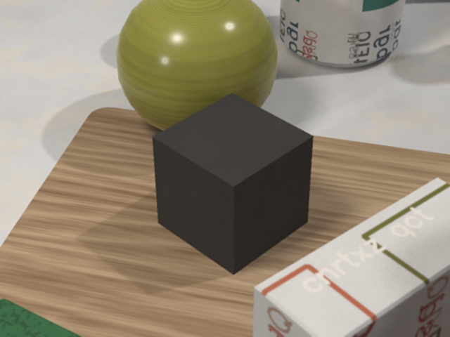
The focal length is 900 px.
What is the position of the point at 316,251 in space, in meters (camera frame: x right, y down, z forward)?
(0.025, 0.023, 0.250)

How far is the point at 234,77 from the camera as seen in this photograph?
0.405 meters

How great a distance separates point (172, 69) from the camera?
1.313 ft

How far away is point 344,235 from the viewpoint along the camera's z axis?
0.837ft

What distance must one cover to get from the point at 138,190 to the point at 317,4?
0.146 meters

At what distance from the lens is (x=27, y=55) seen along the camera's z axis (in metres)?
0.515

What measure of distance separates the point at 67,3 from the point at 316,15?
0.172 m

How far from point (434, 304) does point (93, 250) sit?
6.87 inches

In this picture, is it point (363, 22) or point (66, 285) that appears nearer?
point (66, 285)

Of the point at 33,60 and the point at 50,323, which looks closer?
the point at 50,323

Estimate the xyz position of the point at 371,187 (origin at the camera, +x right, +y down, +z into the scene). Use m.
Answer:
(0.068, 0.009, 0.415)

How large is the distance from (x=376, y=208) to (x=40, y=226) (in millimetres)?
150

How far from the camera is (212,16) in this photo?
0.404 meters

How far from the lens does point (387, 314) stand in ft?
0.765

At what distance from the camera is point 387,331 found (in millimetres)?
238

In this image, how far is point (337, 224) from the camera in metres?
0.394

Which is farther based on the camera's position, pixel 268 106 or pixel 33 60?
pixel 33 60
